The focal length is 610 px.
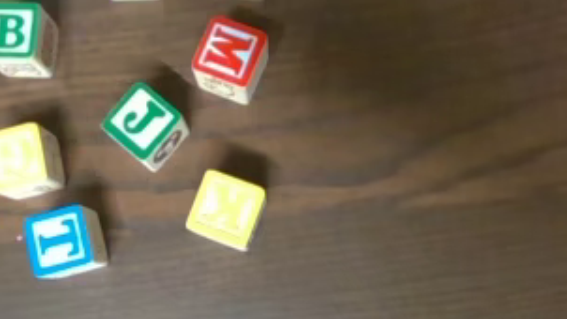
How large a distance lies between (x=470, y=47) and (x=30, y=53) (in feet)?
0.743

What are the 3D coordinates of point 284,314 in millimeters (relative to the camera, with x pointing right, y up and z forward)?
(0, -78, 306)

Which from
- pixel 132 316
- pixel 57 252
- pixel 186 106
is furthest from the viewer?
pixel 186 106

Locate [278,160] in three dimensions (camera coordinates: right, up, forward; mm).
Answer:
(-4, -1, 322)

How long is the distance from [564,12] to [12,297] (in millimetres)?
325

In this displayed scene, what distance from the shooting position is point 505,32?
33.8cm

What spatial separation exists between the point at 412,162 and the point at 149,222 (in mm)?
139

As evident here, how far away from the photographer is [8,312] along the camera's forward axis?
11.91 inches

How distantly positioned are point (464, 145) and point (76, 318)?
0.219 meters

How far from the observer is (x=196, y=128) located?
324mm

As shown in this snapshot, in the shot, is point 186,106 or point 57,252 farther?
point 186,106

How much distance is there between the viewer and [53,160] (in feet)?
0.994

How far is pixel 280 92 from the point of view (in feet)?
1.080

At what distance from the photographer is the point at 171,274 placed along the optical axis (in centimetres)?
30.9

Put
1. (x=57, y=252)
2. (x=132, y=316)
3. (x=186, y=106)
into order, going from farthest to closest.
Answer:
1. (x=186, y=106)
2. (x=132, y=316)
3. (x=57, y=252)

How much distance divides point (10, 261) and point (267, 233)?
139mm

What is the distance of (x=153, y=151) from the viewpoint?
11.45 inches

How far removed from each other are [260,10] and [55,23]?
11.5 cm

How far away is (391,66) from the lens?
1.093 ft

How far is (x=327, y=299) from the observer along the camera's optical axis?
0.308 metres

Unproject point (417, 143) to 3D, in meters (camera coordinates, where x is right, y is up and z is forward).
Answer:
(0.067, 0.007, 0.325)
